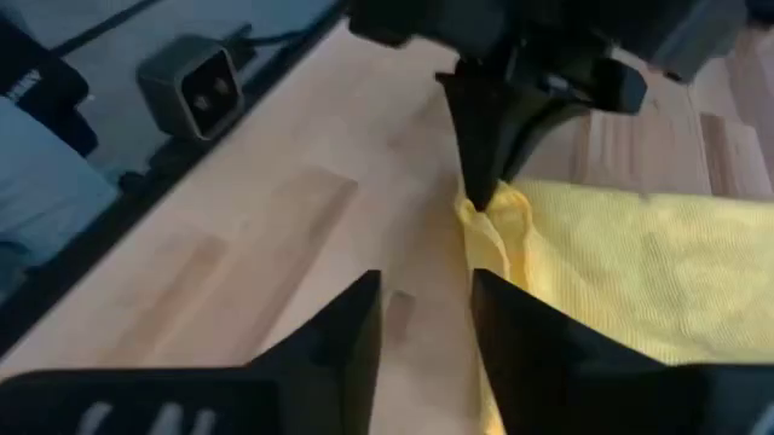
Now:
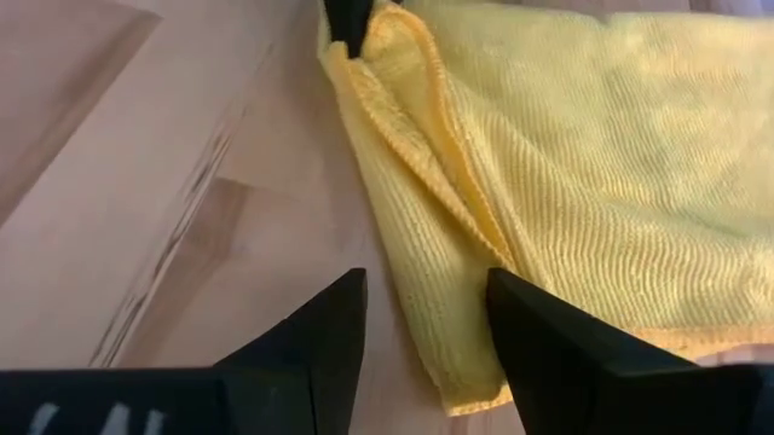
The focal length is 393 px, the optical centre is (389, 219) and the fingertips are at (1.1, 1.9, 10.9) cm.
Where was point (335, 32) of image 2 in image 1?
[469, 193]
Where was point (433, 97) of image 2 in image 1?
[521, 243]
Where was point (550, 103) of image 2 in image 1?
[602, 252]
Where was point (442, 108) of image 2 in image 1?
[525, 250]
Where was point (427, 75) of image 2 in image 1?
[521, 228]
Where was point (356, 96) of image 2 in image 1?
[478, 233]
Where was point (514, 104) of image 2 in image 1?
[576, 251]
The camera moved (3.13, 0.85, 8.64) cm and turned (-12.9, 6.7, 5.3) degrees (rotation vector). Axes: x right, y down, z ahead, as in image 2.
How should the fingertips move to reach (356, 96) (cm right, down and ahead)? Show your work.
Match in image 1: (478, 233)
Lens distortion: small
With the camera's turn undone = (478, 233) rotated by (12.9, -6.7, -5.3) degrees = (429, 138)
Shift in x = 429 - 356 = 73 px
Pixels from centre = 429 - 389 = 40 px
Depth = (focal length · move right - pixels from centre · move ahead) / shift = (393 · 3.13 - 40 · 8.64) / 73 = (1230.09 - 345.6) / 73 = 884.49 / 73 = 12.1 cm
Right of the camera = (x - centre x) · depth / focal length = (356 - 389) · 12.1 / 393 = -1.0 cm
Down from the camera = (y - centre y) · depth / focal length = (96 - 219) · 12.1 / 393 = -3.8 cm
From the fingertips = (right, down, depth) - fingertips = (-1.0, -3.8, 12.1) - (1.1, 1.9, 10.9) = (-2.1, -5.7, 1.2) cm
Between the fingers? no
